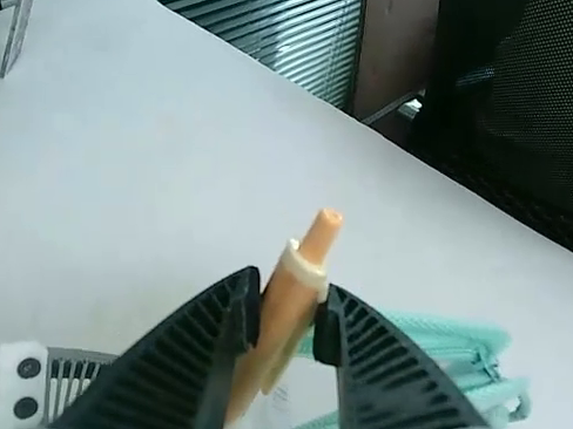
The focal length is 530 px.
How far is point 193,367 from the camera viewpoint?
98 millimetres

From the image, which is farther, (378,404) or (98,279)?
(98,279)

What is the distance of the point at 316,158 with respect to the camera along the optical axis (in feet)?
1.529

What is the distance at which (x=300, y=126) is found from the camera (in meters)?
0.491

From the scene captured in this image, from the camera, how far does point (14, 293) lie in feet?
1.136

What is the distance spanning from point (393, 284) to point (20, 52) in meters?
0.398

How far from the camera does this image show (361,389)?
9.4 centimetres

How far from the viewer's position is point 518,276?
0.415 meters

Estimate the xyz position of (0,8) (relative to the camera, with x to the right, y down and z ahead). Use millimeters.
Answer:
(-284, -205, 534)

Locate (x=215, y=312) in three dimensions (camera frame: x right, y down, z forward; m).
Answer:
(-0.015, 0.021, 0.116)

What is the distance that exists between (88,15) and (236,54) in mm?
157

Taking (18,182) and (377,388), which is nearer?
(377,388)

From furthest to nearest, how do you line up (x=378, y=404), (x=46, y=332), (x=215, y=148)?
(x=215, y=148)
(x=46, y=332)
(x=378, y=404)

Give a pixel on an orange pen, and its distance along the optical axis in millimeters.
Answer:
[317, 233], 133 millimeters

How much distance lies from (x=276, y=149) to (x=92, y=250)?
0.177 metres

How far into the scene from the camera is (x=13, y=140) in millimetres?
428

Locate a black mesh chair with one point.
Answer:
[571,103]

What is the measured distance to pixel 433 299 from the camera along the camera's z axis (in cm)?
38.9

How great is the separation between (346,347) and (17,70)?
18.83 inches
